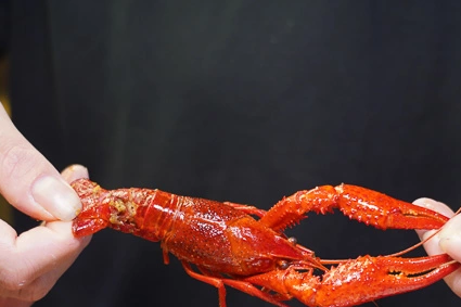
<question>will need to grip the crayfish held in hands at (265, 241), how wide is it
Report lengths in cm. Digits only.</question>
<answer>4.3</answer>
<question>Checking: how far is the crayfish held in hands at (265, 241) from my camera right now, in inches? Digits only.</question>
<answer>20.9</answer>
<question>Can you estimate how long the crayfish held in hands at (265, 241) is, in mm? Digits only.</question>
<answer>170</answer>
